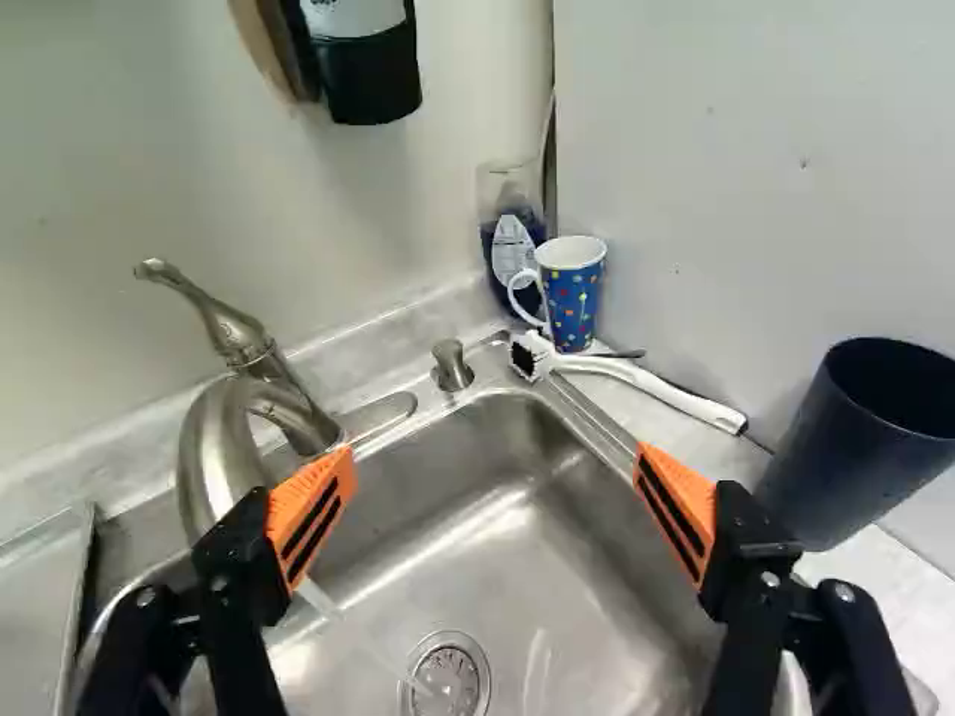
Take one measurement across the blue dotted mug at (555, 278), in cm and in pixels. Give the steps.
Physical size ≈ 12.4 cm
Opposite edges: (548, 329), (562, 236)
Size in the image = √((562 - 548)² + (329 - 236)²) = 94 px
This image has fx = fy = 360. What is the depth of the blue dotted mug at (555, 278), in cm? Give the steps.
Distance from the camera = focal length × physical size / size in the image = 360 × 12.4 / 94 = 47.5 cm
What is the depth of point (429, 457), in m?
0.49
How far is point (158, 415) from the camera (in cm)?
41.7
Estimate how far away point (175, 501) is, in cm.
42.8
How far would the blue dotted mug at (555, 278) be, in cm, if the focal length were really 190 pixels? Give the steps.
Distance from the camera = focal length × physical size / size in the image = 190 × 12.4 / 94 = 25.1 cm
